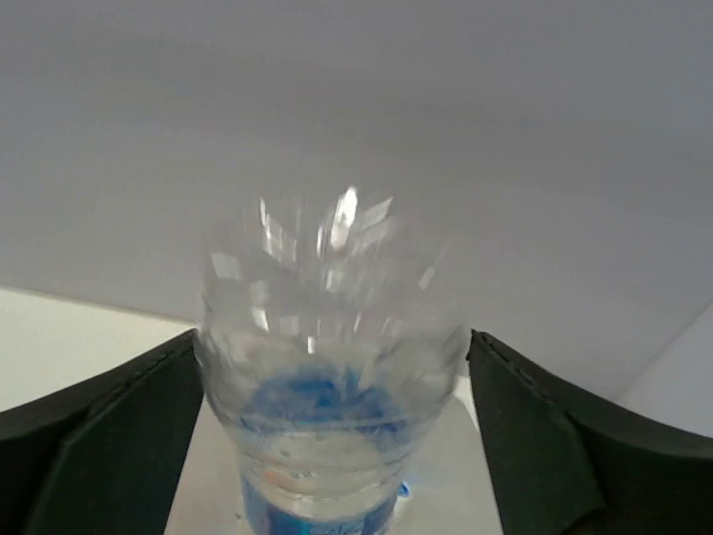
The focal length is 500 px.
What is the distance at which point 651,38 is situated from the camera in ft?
1.11

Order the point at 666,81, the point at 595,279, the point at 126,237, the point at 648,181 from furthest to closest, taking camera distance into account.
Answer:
the point at 126,237 > the point at 595,279 > the point at 648,181 > the point at 666,81

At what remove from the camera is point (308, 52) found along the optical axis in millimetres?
382

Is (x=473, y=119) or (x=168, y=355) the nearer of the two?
(x=168, y=355)

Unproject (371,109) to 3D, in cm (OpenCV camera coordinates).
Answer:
(1.2, -12.9, 40.7)

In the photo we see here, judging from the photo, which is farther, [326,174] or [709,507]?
[326,174]

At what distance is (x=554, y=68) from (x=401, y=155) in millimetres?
135

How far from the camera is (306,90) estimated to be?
40.4cm

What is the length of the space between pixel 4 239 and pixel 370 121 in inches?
18.77

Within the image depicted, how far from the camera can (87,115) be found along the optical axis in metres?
0.45

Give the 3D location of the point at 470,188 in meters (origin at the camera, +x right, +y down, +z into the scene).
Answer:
(0.102, -0.071, 0.446)

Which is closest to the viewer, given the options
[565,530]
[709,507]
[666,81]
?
[709,507]

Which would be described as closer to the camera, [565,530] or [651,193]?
[565,530]

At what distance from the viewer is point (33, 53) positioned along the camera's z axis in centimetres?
41.6

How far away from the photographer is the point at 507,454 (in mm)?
111

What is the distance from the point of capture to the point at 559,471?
3.24 inches

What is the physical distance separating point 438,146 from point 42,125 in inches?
14.52

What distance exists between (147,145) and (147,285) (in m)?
0.21

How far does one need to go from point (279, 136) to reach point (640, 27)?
282mm

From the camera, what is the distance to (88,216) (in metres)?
0.54

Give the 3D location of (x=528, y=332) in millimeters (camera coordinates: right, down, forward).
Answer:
(200, 76, 570)

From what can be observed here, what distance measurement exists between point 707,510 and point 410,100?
1.250ft

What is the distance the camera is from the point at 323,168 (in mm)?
454
